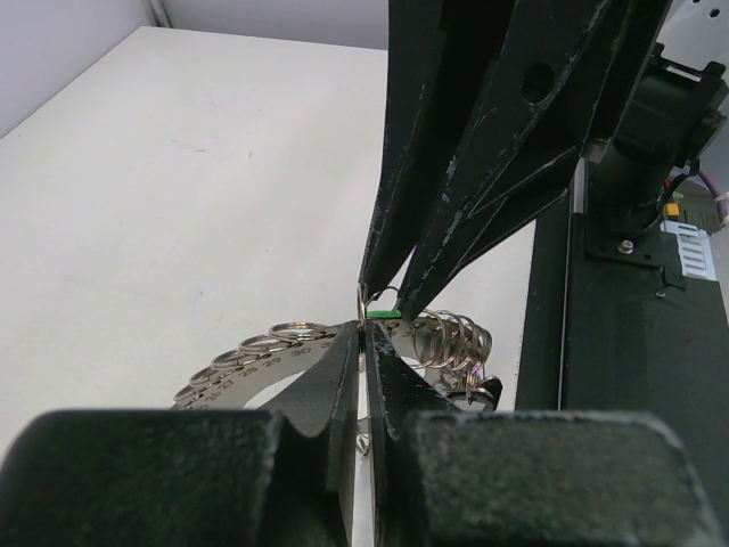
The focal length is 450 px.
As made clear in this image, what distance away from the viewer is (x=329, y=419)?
71 millimetres

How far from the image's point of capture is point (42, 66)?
2.099ft

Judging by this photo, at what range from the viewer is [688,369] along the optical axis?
357 mm

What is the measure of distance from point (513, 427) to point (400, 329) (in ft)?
0.45

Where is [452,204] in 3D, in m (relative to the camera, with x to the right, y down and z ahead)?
(0.025, -0.022, 0.128)

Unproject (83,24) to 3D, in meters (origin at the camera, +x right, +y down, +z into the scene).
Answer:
(-0.438, -0.396, 0.683)

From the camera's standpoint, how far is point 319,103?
2.000ft

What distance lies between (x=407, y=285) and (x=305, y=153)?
439 mm

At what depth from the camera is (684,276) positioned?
1.342ft

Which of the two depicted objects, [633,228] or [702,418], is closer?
[702,418]

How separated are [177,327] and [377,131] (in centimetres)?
33.8

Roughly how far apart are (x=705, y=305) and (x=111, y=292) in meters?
0.55

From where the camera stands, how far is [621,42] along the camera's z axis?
113mm

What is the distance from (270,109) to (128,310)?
333 mm

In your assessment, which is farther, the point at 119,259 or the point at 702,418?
the point at 119,259

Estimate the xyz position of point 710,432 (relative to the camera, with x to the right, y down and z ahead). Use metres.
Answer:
(0.255, 0.113, 0.328)

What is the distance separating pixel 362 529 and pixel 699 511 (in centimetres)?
31.6

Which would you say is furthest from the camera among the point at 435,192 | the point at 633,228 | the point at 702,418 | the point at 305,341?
the point at 633,228

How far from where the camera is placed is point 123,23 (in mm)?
751

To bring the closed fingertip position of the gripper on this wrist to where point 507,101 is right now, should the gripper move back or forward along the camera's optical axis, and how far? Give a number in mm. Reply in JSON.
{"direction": "back", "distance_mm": 38}

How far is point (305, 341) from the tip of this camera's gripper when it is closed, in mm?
35

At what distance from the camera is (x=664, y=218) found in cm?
46.0

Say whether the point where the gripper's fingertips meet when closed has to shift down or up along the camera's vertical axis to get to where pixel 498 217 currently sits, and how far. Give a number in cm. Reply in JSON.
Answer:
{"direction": "up", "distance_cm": 3.9}

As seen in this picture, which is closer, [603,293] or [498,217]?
[498,217]

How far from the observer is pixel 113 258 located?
1.512ft

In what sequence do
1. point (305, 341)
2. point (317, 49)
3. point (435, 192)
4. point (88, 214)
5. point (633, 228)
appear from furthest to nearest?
point (317, 49) > point (88, 214) > point (633, 228) > point (305, 341) > point (435, 192)

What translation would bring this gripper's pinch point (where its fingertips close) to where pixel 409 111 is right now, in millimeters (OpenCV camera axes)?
(14, -66, -21)
